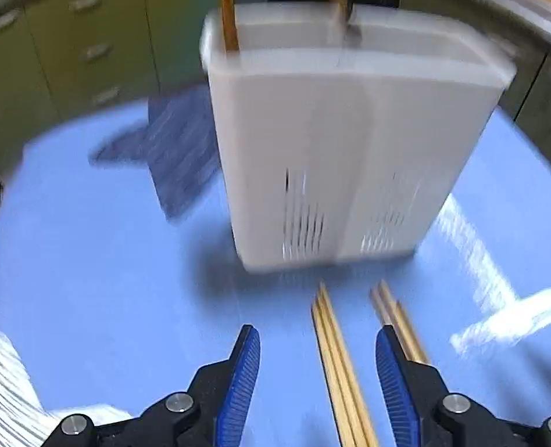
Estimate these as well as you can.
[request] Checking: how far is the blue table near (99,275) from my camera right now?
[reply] The blue table near (99,275) sits about 24.9 centimetres away.
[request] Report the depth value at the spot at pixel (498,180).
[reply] It's 31.2 centimetres away.
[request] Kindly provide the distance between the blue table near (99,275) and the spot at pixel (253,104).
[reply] It comes to 18.9 centimetres.
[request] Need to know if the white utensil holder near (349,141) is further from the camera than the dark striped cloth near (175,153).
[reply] No
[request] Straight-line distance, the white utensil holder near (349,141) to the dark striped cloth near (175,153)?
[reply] Approximately 21.6 centimetres.
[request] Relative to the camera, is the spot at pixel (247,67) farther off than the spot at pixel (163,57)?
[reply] No
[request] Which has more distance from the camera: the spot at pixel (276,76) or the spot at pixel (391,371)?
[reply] My answer is the spot at pixel (276,76).
